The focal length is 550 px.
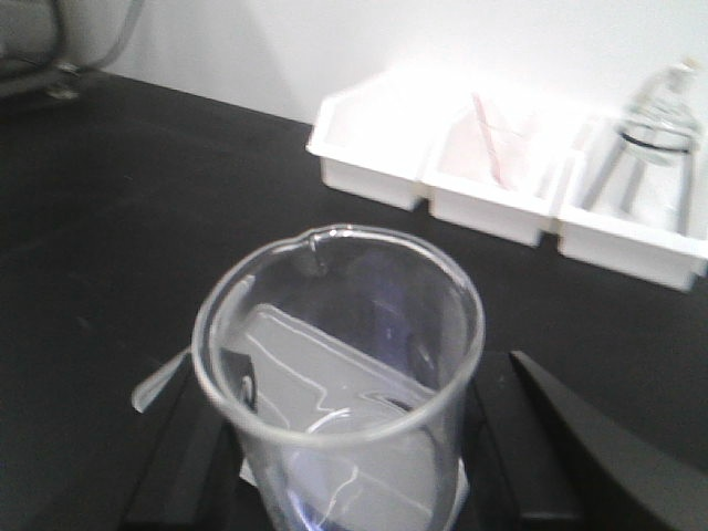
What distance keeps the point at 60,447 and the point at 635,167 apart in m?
0.67

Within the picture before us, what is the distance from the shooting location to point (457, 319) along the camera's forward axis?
114mm

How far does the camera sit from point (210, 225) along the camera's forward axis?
0.65 metres

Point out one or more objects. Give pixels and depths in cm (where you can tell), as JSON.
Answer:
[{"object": "silver tray", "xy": [321, 371], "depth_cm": 13.8}, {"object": "small clear beaker", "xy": [337, 331]}]

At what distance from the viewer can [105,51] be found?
1149mm

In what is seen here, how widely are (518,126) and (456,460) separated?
686 mm

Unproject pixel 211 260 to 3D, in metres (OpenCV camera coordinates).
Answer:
(-0.150, 0.014, 0.582)

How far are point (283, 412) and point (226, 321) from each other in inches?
1.32

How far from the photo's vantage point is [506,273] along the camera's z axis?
0.59 metres

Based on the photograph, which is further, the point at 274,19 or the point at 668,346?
the point at 274,19

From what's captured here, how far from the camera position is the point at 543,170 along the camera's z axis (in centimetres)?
75.8

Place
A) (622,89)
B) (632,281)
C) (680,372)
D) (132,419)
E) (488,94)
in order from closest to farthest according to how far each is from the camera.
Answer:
(132,419)
(680,372)
(632,281)
(622,89)
(488,94)

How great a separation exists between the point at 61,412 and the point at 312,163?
0.51 m

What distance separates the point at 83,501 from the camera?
0.235ft

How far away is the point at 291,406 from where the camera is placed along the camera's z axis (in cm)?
13.5

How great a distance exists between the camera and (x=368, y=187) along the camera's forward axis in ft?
2.35

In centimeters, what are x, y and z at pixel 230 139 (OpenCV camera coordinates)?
(-19.8, -17.4, 88.4)
